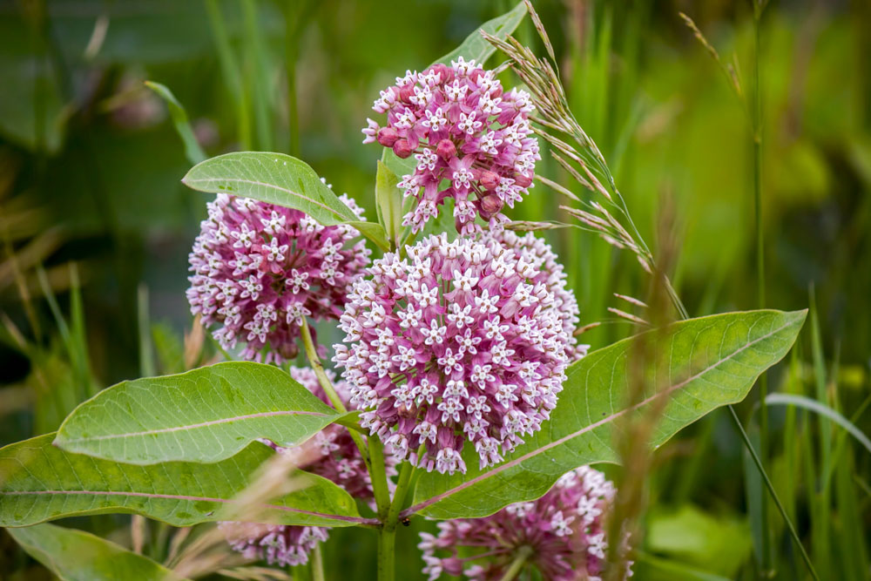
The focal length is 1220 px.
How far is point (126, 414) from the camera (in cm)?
38.0
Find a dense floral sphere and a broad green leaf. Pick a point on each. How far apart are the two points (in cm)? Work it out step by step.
Dense floral sphere: at (453, 351), depth ≈ 40.7 cm
Broad green leaf: at (598, 404), depth ≈ 43.1 cm
Gap across the image ≈ 5.5 cm
Depth gap = 43.1 − 40.7 = 2.4 cm
Distance = √(gap across the image² + depth gap²) = √(5.5² + 2.4²) = 6.0 cm
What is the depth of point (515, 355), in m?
0.412
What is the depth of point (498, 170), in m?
0.430
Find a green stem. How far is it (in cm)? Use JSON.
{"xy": [329, 387], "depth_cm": 44.3}
